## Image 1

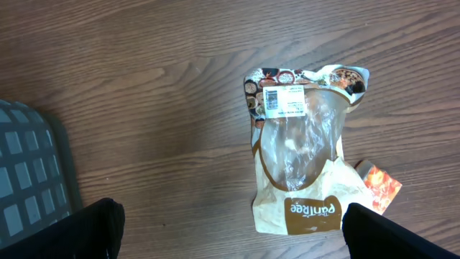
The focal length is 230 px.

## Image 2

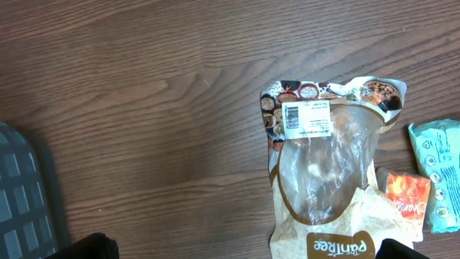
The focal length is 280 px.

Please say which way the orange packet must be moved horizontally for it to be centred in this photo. Left
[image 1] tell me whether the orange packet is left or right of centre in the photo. Right
